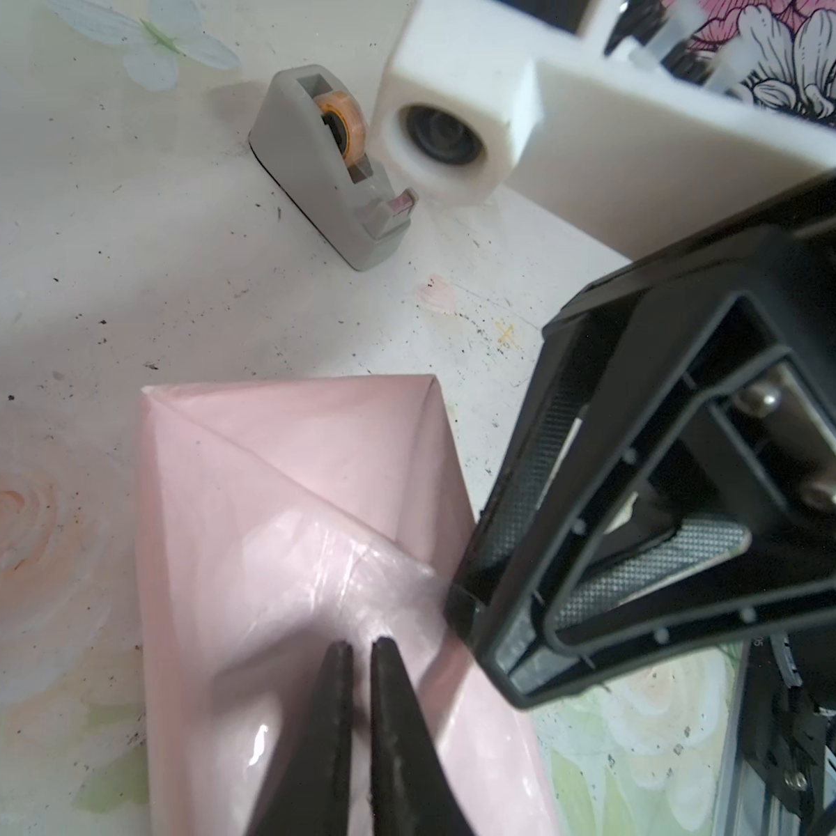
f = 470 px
How far do I shift left or right to line up with the pink paper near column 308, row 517? Use centimeters. Format: JSON Count right as positive.
Answer:
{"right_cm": -1.1}
Give me the range from the camera to the pink paper. Use centimeters. Format: JSON
Answer:
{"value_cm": 10.3}
